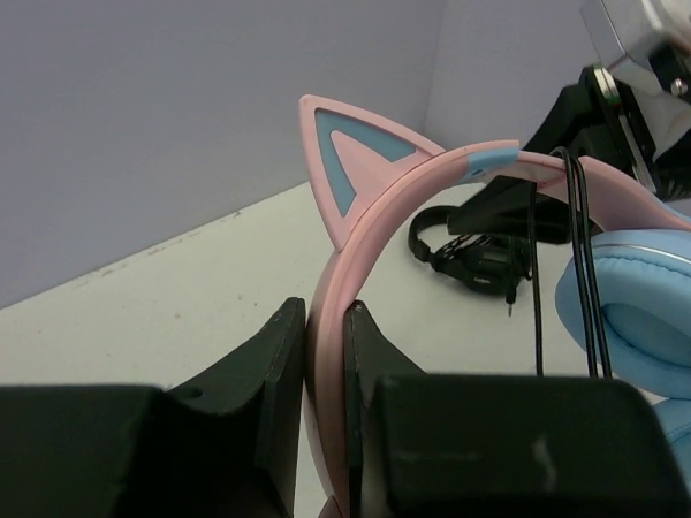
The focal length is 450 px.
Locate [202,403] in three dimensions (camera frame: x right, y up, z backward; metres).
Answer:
(-0.021, -0.021, -0.066)

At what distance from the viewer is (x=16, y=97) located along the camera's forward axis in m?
0.499

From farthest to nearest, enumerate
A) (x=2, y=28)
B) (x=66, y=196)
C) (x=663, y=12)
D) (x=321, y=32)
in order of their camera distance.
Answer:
(x=321, y=32), (x=66, y=196), (x=2, y=28), (x=663, y=12)

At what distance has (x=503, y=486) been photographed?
30 mm

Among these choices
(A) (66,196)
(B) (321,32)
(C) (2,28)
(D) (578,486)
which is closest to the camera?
(D) (578,486)

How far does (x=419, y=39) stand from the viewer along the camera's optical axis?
872 mm

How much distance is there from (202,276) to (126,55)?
313 mm

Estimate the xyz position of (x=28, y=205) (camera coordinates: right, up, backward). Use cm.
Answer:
(-40.8, 6.9, -56.9)

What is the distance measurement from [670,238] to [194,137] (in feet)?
2.092

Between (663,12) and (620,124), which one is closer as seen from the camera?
(663,12)

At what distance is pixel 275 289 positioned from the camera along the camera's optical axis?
670 mm

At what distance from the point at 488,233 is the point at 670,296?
15.6cm

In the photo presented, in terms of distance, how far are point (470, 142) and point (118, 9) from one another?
686 mm

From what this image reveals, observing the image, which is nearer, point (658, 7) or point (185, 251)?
point (658, 7)

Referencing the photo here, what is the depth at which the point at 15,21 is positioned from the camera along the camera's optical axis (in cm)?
46.4

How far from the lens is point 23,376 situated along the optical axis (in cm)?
54.3

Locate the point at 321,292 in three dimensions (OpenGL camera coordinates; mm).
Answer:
(-7, -10, -129)

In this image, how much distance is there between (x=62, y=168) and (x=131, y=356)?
0.847 feet

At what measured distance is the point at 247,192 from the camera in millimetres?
798

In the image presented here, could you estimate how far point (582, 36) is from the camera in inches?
27.73

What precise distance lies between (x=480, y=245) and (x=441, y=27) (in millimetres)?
485

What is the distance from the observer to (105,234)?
661 mm
